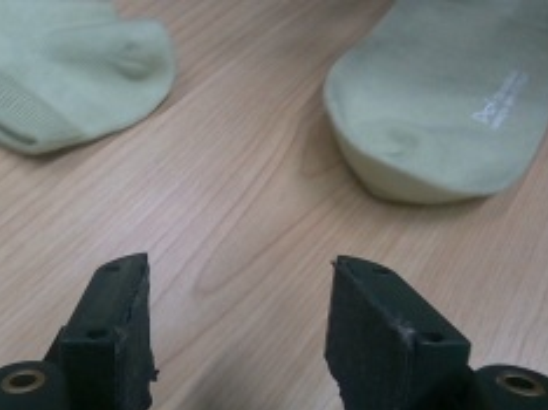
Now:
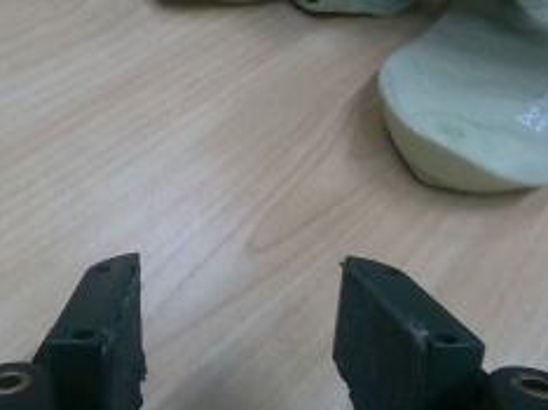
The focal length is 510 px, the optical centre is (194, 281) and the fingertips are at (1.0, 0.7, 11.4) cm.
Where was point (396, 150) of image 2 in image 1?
[347, 165]
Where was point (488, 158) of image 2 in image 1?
[443, 165]
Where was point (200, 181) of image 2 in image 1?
[143, 219]
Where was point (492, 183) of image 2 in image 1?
[448, 194]
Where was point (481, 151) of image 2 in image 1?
[435, 158]
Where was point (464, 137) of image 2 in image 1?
[417, 144]
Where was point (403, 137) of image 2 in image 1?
[352, 152]
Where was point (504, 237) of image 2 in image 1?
[464, 250]
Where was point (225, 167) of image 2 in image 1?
[169, 202]
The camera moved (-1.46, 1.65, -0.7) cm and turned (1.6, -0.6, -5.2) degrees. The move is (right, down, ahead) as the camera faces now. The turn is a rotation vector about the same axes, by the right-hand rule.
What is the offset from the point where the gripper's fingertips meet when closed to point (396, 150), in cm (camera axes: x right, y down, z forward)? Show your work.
Same point in image 1: (347, 165)
Lens distortion: small
With the camera's turn undone = (347, 165) rotated by (-1.6, 0.6, 5.2) degrees = (361, 194)
Shift in y = 194 - 150 = 44 px
Pixels from centre = 194 - 281 = -87 px
Depth = (focal length × move down - pixels from centre × move ahead) / shift = (510 × 1.65 - (-87) × (-0.7)) / 44 = (841.5 - 60.9) / 44 = 780.6 / 44 = 17.7 cm
Right of the camera = (x - centre x) × depth / focal length = (396 - 194) × 17.7 / 510 = 7.0 cm
Down from the camera = (y - centre y) × depth / focal length = (150 - 281) × 17.7 / 510 = -4.5 cm
Offset = (right, down, depth) - fingertips = (7.0, -4.5, 17.7) - (1.0, 0.7, 11.4) = (6.0, -5.2, 6.3) cm
Would the fingertips close on that exact spot? no
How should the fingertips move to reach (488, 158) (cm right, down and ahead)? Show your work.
Same point in image 1: (443, 165)
Lens distortion: small
With the camera's turn undone = (443, 165) rotated by (-1.6, 0.6, 5.2) degrees = (457, 203)
Shift in y = 203 - 158 = 45 px
Pixels from centre = 203 - 281 = -78 px
Depth = (focal length × move down - pixels from centre × move ahead) / shift = (510 × 1.65 - (-78) × (-0.7)) / 45 = (841.5 - 54.6) / 45 = 786.9 / 45 = 17.5 cm
Right of the camera = (x - centre x) × depth / focal length = (488 - 194) × 17.5 / 510 = 10.1 cm
Down from the camera = (y - centre y) × depth / focal length = (158 - 281) × 17.5 / 510 = -4.2 cm
Offset = (right, down, depth) - fingertips = (10.1, -4.2, 17.5) - (1.0, 0.7, 11.4) = (9.1, -4.9, 6.1) cm
Would the fingertips close on that exact spot? no
